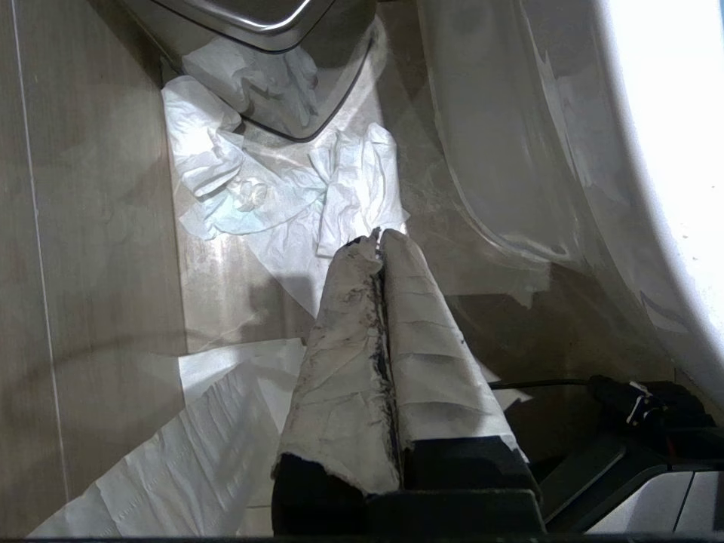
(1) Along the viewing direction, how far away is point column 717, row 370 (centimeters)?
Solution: 21 cm
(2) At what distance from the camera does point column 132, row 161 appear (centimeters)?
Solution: 50 cm
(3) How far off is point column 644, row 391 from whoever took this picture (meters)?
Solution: 0.49 m
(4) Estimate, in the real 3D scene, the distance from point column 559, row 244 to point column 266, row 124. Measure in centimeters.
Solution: 37 cm
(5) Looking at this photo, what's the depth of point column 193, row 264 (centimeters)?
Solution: 61 cm
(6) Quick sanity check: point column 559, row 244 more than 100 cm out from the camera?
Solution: No
